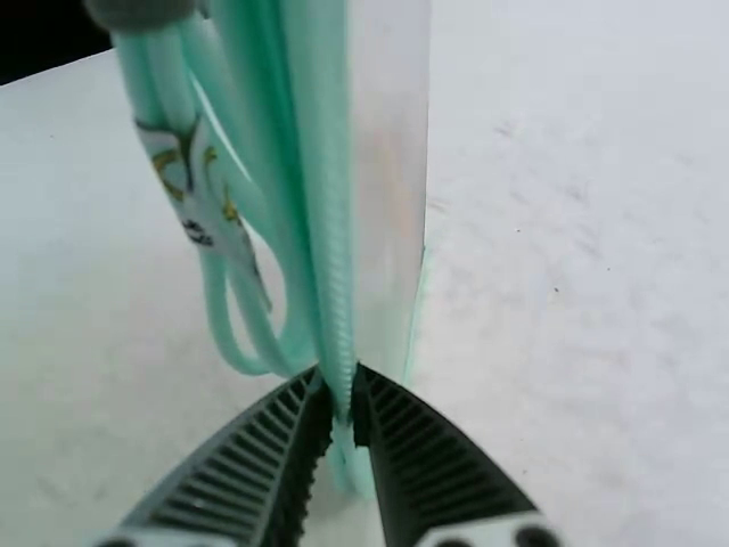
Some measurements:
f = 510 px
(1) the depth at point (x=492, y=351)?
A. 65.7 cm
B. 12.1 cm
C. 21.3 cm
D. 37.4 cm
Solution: C
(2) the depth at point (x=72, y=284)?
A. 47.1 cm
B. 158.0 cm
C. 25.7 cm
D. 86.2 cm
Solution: C
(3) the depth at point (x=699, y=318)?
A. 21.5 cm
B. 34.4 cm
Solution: A
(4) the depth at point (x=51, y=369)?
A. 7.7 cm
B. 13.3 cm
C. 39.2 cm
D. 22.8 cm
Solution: D
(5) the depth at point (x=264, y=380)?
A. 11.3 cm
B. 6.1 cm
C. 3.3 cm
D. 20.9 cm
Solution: D
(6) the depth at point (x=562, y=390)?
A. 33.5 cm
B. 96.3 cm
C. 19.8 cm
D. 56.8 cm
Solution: C
